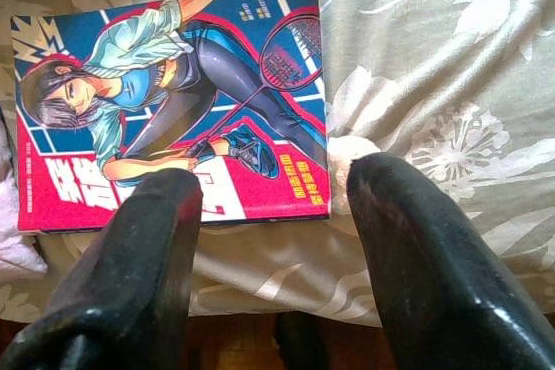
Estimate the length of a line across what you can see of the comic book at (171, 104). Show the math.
Real size ≈ 22.2 cm
Edges: (17, 113), (323, 96)
Size in pixels = √((323 − 17)² + (113 − 96)²) = 306 px
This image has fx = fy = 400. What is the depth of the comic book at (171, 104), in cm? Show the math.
Depth = focal length × real size / size in pixels = 400 × 22.2 / 306 = 29.0 cm
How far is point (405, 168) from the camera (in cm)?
8.2
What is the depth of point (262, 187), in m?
0.258
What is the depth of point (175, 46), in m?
0.272
